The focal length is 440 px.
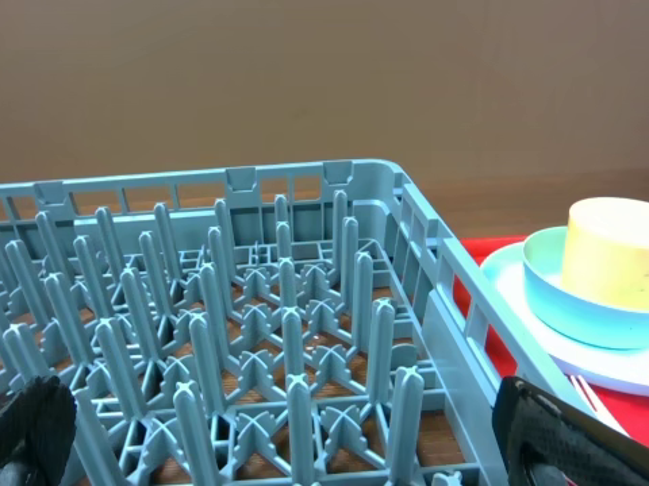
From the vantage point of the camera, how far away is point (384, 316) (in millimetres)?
250

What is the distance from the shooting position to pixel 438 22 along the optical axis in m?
0.529

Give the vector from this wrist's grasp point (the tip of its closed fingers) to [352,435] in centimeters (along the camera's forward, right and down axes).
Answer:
(16.1, 2.5, 7.7)

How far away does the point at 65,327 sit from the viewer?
289 mm

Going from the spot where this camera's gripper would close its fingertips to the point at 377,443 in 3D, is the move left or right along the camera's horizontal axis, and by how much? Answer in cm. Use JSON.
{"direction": "right", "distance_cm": 4.1}

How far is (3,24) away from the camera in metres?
0.467

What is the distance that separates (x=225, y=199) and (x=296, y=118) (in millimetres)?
191

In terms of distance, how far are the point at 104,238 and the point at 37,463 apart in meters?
0.339

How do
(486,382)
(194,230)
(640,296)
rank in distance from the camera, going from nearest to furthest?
1. (486,382)
2. (640,296)
3. (194,230)

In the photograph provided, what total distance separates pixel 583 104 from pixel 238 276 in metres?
0.511

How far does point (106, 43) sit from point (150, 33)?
0.055m

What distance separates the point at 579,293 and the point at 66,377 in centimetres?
38.9

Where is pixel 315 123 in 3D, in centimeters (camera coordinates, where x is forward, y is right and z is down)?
(57.3, -1.3, -15.6)

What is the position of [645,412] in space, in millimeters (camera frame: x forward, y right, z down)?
(299, 205, 109)

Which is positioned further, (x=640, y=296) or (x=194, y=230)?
(x=194, y=230)

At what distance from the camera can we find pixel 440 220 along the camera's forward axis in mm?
319

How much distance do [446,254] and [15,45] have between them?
0.536m

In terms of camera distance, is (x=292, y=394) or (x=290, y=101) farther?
(x=290, y=101)

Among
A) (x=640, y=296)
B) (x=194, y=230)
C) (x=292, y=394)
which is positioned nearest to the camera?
(x=292, y=394)

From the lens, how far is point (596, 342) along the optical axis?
343 mm

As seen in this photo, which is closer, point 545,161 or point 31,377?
point 31,377

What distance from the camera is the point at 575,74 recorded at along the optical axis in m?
0.585

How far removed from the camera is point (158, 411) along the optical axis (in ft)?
0.904

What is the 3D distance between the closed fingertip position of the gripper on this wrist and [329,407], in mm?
182

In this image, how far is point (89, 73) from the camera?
50.5 centimetres

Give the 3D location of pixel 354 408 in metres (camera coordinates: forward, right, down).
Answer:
(0.265, 0.018, 0.099)

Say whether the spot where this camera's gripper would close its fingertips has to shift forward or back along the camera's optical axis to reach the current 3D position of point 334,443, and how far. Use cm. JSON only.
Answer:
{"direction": "forward", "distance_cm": 16.1}
